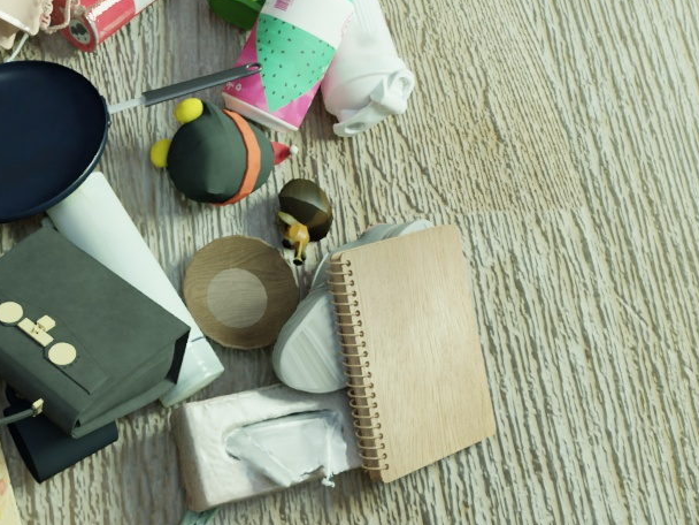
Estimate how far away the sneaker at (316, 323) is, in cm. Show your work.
Edges: (385, 224), (296, 390)
Actual size across the line of sight ≈ 18.4 cm
Size in the image = √((385 − 296)² + (390 − 224)²) = 188 px
Focal length ≈ 1050 px
Distance = focal length × actual size ÷ size in the image = 1050 × 18.4 ÷ 188 = 102.8 cm
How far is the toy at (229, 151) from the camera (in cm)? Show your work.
Edges: (179, 101), (282, 162)
Actual size across the line of sight ≈ 12.1 cm
Size in the image = √((282 − 179)² + (162 − 101)²) = 120 px
Distance = focal length × actual size ÷ size in the image = 1050 × 12.1 ÷ 120 = 105.9 cm
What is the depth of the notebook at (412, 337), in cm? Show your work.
Edges: (389, 239), (430, 464)
Actual size across the line of sight ≈ 21.6 cm
Size in the image = √((430 − 389)² + (464 − 239)²) = 229 px
Distance = focal length × actual size ÷ size in the image = 1050 × 21.6 ÷ 229 = 99.0 cm
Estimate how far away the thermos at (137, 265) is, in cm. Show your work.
Edges: (74, 191), (198, 392)
Actual size across the line of sight ≈ 22.3 cm
Size in the image = √((198 − 74)² + (392 − 191)²) = 236 px
Distance = focal length × actual size ÷ size in the image = 1050 × 22.3 ÷ 236 = 99.2 cm
